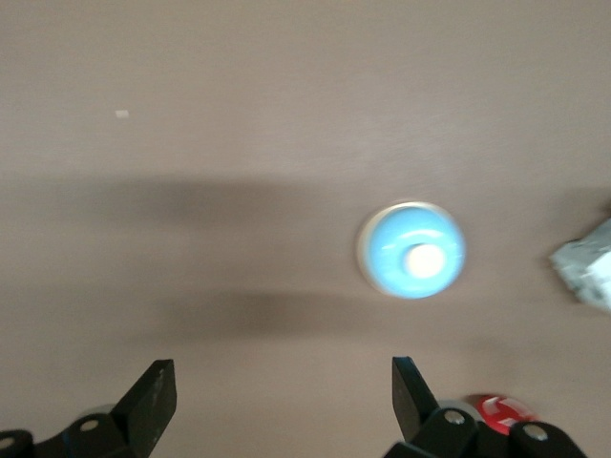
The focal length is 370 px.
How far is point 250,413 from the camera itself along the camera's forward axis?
0.27 meters

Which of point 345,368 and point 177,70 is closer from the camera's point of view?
point 177,70

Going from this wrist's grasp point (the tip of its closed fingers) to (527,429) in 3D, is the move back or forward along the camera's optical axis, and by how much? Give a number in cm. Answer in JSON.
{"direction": "back", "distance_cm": 6.8}

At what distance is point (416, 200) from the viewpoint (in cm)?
24.8

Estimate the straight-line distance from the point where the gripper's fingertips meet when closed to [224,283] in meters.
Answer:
0.10

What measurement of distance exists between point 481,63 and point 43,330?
349 mm

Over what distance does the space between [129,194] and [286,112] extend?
0.12 meters

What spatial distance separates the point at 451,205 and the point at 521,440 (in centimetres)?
17.6

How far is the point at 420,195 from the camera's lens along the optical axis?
24.8cm

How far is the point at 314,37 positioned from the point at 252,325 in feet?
0.64

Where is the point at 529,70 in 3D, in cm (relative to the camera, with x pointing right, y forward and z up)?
(14.3, 23.6, 10.4)

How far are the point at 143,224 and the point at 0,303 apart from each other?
11.8 centimetres

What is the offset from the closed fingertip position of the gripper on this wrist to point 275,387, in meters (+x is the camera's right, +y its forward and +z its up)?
(-0.013, 0.103, -0.054)

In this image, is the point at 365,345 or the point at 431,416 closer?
the point at 431,416

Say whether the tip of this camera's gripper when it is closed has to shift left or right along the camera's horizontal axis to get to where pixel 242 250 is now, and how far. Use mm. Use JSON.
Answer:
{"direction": "left", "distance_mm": 34}

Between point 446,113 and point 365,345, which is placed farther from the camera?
point 365,345

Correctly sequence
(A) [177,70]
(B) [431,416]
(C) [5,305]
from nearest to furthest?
(B) [431,416] < (A) [177,70] < (C) [5,305]

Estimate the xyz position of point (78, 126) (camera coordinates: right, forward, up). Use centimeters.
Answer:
(-15.0, 23.9, 6.8)

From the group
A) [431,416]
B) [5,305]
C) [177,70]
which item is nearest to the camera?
[431,416]

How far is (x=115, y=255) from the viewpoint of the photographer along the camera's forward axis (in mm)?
252

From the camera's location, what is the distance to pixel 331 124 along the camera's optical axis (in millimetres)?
241

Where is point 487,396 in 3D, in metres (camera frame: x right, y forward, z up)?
(0.131, 0.268, -0.121)

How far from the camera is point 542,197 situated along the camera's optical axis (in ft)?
0.81

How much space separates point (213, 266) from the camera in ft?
0.83

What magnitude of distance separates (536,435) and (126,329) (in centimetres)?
25.1

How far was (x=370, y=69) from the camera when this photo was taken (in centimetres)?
23.6

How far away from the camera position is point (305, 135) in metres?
0.24
